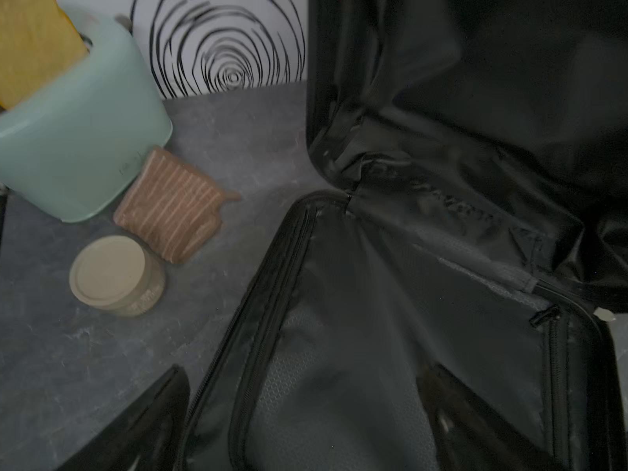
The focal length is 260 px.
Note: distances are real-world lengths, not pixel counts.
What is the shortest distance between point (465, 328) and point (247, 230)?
316 mm

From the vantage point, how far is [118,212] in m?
0.363

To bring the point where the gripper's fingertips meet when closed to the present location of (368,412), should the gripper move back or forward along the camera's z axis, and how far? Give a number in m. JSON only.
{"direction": "forward", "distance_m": 0.186}

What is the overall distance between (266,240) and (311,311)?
13.7 cm

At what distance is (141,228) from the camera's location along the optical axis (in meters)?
0.365

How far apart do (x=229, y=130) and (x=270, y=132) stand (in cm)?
7.6

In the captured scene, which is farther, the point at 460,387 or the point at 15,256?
the point at 15,256

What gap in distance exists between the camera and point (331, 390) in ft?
0.936

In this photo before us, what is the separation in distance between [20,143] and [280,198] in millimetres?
308

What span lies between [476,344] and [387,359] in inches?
4.13

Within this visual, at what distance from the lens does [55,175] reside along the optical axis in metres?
0.300

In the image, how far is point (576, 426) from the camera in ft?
0.930

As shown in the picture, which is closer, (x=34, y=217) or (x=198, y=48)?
(x=34, y=217)

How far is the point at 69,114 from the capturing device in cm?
27.4

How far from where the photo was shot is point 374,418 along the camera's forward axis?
0.917 ft

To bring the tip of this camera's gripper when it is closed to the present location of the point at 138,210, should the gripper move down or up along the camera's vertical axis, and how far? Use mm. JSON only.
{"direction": "up", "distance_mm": 84}

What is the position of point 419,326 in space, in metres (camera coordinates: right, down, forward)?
(0.123, 0.101, 0.316)

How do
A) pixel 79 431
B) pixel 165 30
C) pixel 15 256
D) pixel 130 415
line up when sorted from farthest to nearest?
pixel 165 30 → pixel 15 256 → pixel 79 431 → pixel 130 415

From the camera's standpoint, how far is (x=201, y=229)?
0.387m

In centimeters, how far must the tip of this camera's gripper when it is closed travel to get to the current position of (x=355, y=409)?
22.7

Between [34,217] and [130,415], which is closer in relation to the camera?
[130,415]

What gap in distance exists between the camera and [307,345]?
0.994 ft

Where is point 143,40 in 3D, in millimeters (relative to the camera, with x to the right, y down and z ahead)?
(-277, -296, 414)

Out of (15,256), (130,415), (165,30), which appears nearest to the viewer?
(130,415)

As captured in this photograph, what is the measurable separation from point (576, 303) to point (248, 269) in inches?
16.11

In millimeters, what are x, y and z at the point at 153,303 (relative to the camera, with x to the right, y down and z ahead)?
(-211, 84, 335)

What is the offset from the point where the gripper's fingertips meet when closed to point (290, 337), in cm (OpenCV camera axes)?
(-2.4, 6.1, 21.1)
